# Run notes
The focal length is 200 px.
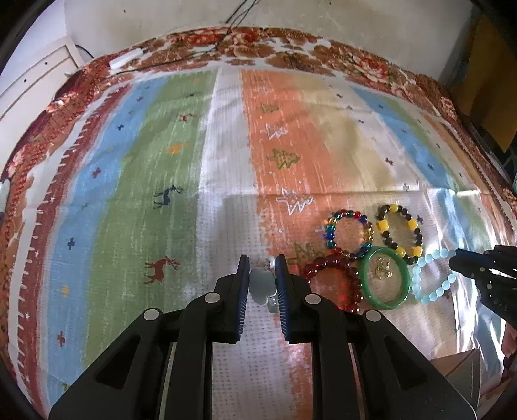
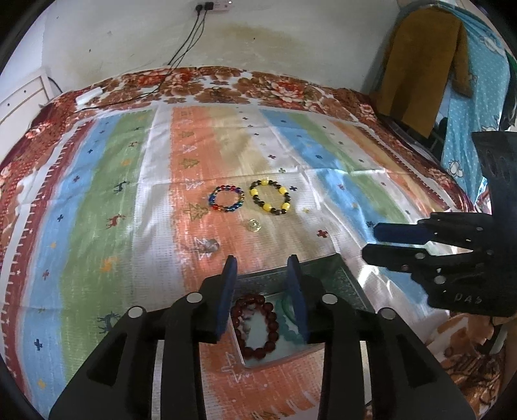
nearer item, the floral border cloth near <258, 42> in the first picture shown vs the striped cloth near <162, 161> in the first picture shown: the striped cloth
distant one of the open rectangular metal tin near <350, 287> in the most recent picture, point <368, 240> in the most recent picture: point <368, 240> in the most recent picture
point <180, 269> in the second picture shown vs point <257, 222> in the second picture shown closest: point <180, 269> in the second picture shown
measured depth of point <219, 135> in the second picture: 0.489 meters
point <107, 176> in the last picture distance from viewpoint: 0.311 meters
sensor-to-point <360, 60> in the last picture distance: 0.920 meters
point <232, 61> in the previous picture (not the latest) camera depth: 0.456 meters
